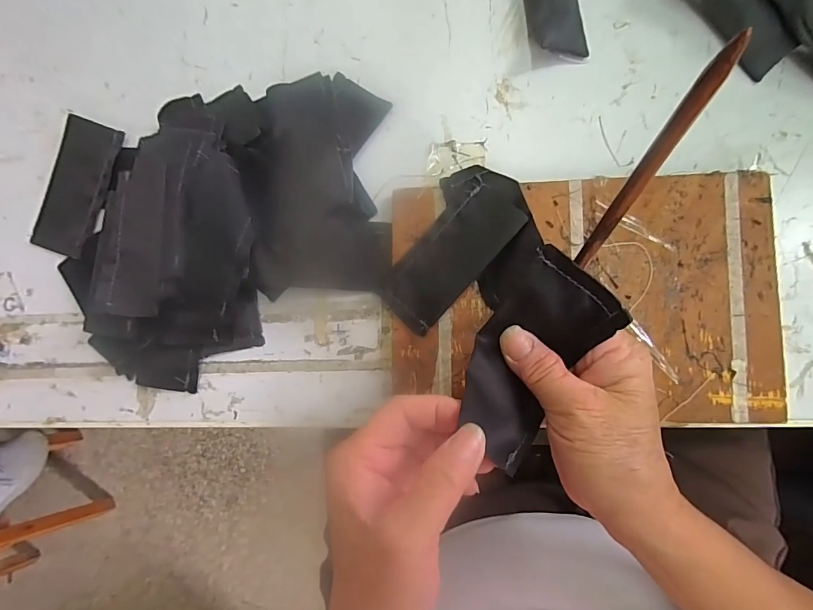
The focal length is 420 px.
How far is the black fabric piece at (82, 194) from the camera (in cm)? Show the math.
Opposite edges: (97, 123), (57, 254)
Physical span ≈ 11.7 cm
Span in pixels = √((97 - 57)² + (254 - 123)²) = 137 px
Depth = focal length · physical span / span in pixels = 420 · 11.7 / 137 = 35.9 cm
